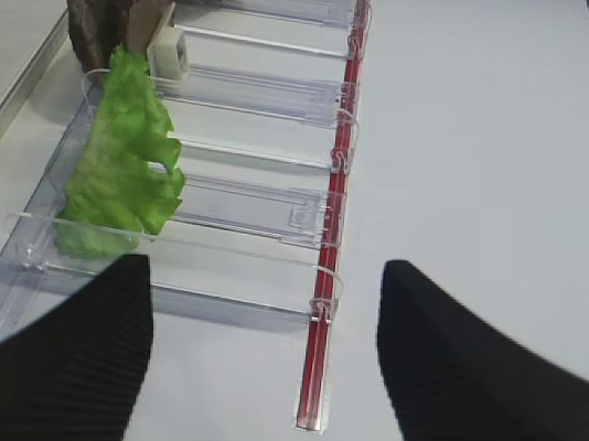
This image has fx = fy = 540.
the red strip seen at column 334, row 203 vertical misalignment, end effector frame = 7.6 centimetres down
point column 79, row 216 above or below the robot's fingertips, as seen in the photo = above
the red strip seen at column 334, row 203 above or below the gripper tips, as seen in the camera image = above
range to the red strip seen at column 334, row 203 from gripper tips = 22.5 centimetres
